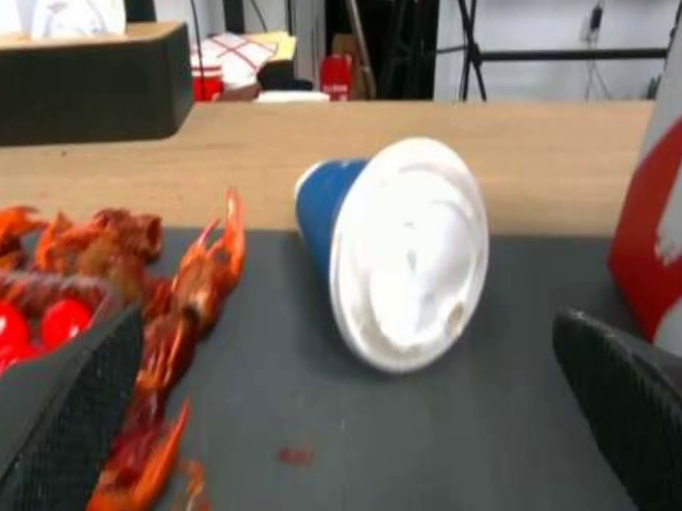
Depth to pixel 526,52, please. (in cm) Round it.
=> 263
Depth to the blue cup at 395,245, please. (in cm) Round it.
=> 24
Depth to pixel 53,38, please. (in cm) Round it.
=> 51
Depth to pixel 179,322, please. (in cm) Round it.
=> 26
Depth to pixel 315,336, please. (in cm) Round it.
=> 29
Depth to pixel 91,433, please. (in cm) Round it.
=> 9
